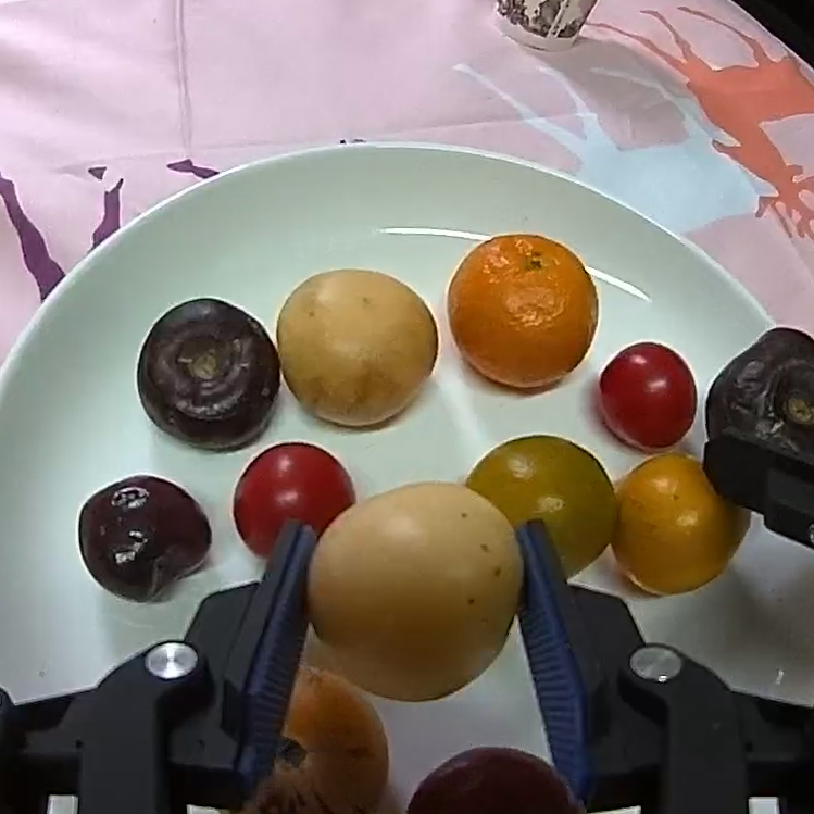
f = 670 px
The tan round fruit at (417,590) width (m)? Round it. Something like 0.03 meters.
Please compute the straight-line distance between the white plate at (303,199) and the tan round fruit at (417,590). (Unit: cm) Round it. Approximately 16 centimeters.
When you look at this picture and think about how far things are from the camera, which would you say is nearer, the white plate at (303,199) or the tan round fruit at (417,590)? The closer one is the tan round fruit.
